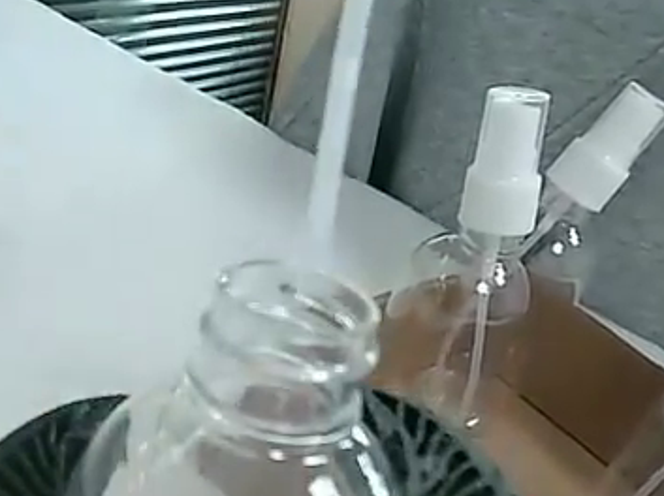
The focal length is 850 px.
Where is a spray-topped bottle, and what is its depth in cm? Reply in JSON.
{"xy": [589, 173], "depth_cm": 27.1}
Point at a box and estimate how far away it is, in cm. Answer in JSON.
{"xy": [569, 404], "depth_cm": 35.4}
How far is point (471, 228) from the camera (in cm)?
25.1
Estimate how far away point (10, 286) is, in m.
0.35
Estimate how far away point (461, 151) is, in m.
0.48
